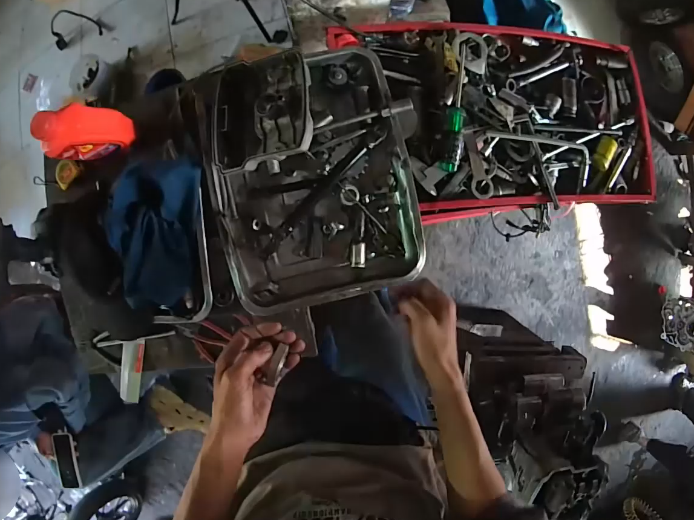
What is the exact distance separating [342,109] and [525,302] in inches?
42.81

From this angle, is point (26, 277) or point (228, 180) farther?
point (26, 277)

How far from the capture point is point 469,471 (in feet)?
1.163

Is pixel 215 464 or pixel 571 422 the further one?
pixel 571 422

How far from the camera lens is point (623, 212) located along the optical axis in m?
1.225

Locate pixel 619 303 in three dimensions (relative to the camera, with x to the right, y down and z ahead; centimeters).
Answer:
(119.8, 17.2, 130.9)

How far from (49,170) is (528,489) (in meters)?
1.078

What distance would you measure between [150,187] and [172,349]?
295 mm

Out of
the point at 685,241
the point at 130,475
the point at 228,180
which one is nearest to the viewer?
the point at 228,180

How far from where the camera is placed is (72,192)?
1.867 ft

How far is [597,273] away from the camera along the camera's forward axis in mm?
1266

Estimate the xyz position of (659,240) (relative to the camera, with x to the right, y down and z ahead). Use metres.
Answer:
(1.405, -0.114, 1.241)

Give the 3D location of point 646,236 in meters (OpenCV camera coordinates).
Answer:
(1.304, -0.125, 1.237)

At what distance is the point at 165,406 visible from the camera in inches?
39.29

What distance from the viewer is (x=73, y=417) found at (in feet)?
2.483

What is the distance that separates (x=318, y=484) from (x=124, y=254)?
423 mm

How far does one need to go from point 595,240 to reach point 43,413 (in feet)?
6.372

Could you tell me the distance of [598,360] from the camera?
1.327 meters

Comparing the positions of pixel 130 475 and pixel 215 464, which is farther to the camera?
pixel 130 475

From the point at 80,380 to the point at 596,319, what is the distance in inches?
73.98

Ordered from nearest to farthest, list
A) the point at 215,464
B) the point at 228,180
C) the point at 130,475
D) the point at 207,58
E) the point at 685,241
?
1. the point at 215,464
2. the point at 228,180
3. the point at 207,58
4. the point at 685,241
5. the point at 130,475

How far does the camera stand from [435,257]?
130.2 cm

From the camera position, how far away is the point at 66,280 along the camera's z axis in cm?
57.3
